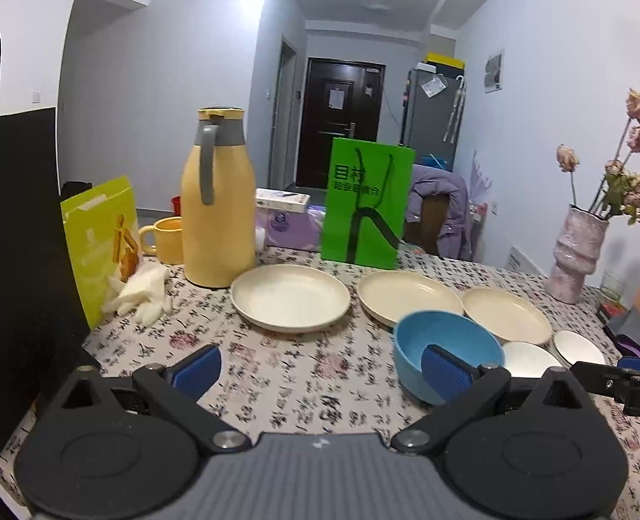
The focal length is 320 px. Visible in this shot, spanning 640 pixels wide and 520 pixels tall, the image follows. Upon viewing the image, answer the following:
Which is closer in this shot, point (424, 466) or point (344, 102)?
point (424, 466)

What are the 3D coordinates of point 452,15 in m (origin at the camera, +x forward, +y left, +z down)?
(2.369, -1.398, -2.619)

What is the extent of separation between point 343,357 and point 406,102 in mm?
3143

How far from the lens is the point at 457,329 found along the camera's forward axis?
40.2 centimetres

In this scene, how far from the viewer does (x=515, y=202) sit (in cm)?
158.8

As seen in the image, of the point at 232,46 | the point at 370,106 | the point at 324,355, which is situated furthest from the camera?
the point at 370,106

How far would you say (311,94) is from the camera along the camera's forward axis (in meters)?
4.416

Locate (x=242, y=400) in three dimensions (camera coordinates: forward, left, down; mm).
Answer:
(326, 88, 160)

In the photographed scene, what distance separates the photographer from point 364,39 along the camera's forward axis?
12.865ft

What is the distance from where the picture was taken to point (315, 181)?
16.222 ft

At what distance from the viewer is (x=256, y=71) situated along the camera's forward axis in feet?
8.186

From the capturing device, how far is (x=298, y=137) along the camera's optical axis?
183.25 inches

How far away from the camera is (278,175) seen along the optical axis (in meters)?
4.086

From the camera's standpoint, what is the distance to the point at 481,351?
367 mm

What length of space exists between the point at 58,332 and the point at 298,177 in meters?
4.855

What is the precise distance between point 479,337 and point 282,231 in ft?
1.598

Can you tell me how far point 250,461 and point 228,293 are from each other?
0.514 m

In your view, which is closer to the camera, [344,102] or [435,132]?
[435,132]

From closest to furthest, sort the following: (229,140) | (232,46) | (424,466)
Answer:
(424,466) → (229,140) → (232,46)

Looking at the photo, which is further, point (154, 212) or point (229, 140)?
point (154, 212)

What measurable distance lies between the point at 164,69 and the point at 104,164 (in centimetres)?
129.9

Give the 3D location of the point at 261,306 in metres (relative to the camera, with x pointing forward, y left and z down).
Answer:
(0.509, 0.096, 0.076)

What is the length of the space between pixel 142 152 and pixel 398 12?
346.4 centimetres
